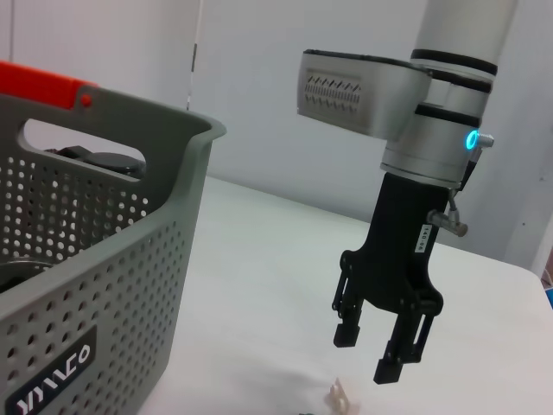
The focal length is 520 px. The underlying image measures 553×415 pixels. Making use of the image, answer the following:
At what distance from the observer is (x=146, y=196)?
409 millimetres

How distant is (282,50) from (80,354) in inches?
26.59

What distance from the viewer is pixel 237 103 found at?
874 millimetres

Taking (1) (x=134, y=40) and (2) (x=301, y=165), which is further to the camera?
(2) (x=301, y=165)

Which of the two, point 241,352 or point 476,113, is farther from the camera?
point 241,352

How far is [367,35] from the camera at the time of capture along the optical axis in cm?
79.9

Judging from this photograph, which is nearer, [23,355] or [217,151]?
[23,355]

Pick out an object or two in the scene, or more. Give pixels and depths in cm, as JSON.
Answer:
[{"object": "white block", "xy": [339, 400], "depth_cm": 41.0}]

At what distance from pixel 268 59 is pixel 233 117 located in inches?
4.36

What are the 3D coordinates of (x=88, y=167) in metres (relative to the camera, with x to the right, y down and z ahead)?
(-0.146, -0.035, 0.423)

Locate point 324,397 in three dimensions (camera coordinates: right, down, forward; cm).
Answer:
(4.2, 14.7, 41.6)

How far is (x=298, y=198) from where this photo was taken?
904 mm

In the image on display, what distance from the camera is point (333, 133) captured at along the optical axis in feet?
2.810

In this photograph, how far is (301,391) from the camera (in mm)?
417

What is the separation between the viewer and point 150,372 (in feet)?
1.158

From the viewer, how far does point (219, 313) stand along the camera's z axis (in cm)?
49.9

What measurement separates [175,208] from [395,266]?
14.8 cm

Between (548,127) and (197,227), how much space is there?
0.556m
